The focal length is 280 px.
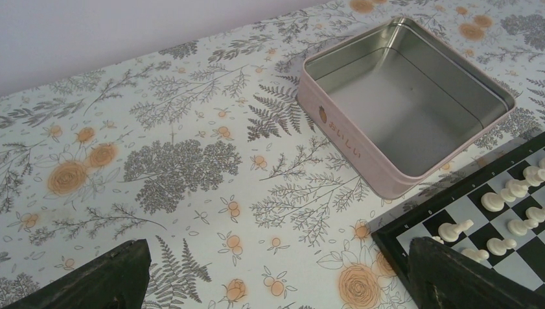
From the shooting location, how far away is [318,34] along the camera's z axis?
0.431 metres

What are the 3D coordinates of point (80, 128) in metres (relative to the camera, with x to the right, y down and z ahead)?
(-0.232, -0.032, 0.336)

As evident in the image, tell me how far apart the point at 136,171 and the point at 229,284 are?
0.524ft

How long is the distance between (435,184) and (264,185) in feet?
0.642

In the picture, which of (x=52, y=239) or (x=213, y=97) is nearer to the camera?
(x=52, y=239)

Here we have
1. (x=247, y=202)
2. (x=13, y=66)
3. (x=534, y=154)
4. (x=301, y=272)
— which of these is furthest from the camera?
(x=13, y=66)

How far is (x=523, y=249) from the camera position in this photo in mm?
269

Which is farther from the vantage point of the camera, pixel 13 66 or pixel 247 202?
pixel 13 66

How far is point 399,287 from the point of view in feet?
0.868

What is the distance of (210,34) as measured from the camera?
0.434m

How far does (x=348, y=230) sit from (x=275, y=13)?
1.172 ft

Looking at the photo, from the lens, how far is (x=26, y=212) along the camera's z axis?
286mm

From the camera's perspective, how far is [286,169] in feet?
1.050

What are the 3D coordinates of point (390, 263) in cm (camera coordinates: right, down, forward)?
(11.4, 10.5, 27.0)

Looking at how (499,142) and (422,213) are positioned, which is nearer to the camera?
(422,213)

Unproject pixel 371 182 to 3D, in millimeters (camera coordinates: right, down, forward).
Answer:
(108, 30, 306)

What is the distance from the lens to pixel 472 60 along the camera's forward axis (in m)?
0.416

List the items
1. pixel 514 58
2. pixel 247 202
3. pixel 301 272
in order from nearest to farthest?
1. pixel 301 272
2. pixel 247 202
3. pixel 514 58

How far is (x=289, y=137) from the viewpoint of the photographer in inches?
13.40

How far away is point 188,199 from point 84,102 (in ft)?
0.642

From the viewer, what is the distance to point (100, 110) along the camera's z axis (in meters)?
0.350

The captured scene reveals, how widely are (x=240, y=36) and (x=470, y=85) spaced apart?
1.043 feet

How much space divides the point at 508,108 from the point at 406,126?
0.352ft
